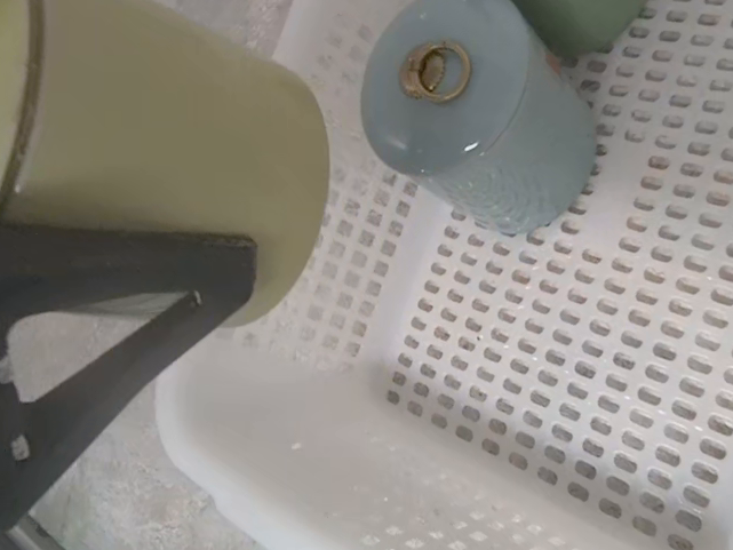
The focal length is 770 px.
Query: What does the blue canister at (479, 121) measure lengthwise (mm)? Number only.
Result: 111
